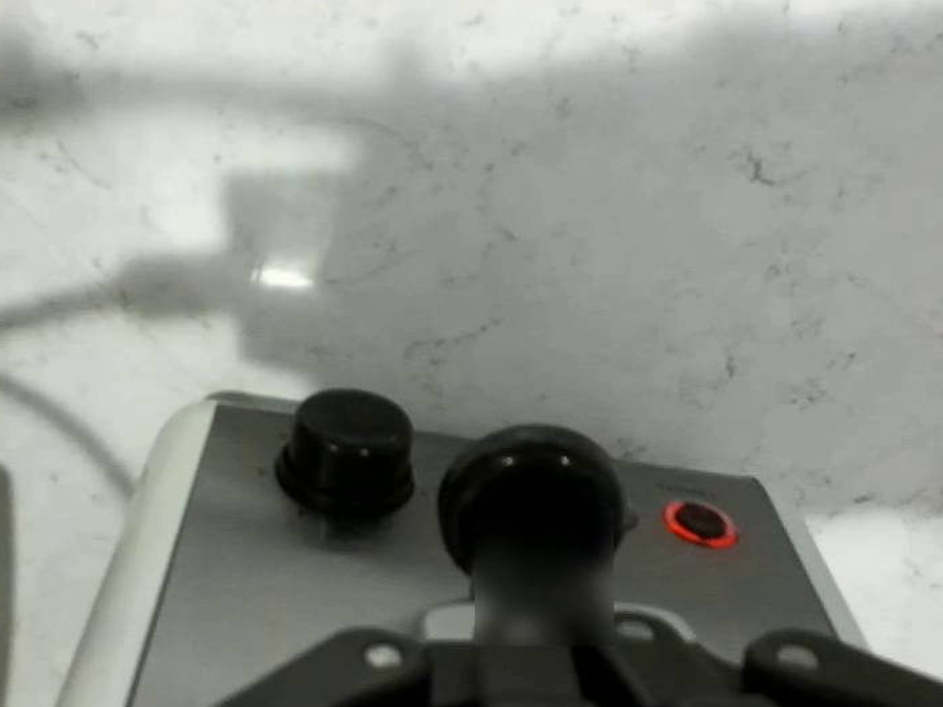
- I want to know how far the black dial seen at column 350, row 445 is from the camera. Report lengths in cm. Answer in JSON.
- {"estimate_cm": 19.3}
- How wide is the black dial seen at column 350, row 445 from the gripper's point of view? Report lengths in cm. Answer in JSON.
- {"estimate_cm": 2.7}
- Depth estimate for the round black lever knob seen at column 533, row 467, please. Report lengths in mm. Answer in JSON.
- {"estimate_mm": 163}
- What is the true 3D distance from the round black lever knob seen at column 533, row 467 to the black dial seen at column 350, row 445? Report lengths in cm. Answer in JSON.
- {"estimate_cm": 4.3}
